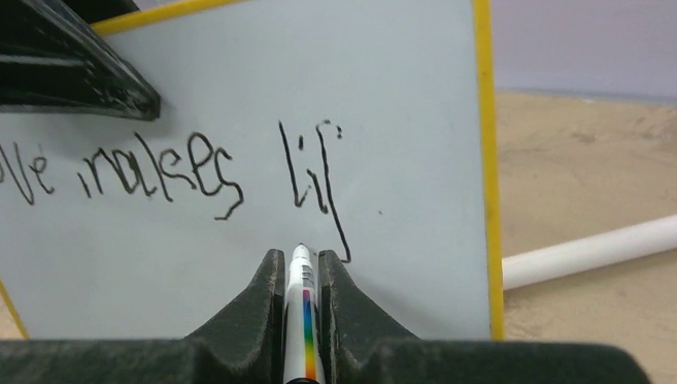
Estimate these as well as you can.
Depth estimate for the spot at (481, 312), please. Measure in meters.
Approximately 0.214 m.

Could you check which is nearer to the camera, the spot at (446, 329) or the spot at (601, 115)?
The spot at (446, 329) is the nearer one.

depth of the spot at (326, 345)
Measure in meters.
About 0.102 m from the camera.

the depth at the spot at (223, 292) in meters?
Depth: 0.251 m.

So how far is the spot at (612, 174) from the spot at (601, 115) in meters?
Best guess: 0.096 m.

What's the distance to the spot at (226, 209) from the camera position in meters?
It's about 0.231 m away.

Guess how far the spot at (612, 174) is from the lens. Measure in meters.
Close to 0.443 m.

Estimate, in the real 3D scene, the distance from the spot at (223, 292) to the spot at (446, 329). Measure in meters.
Approximately 0.124 m.

